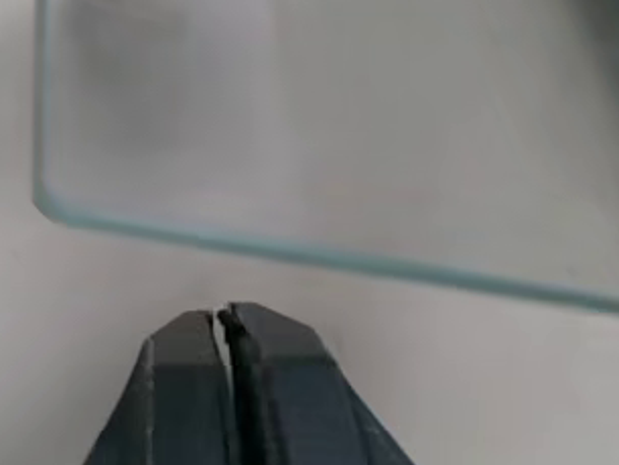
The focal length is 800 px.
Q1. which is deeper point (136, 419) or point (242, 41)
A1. point (242, 41)

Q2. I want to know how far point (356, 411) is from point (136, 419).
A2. 2.0cm

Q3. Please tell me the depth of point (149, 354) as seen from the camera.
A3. 7.6cm

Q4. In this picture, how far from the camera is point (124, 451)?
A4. 6.3cm

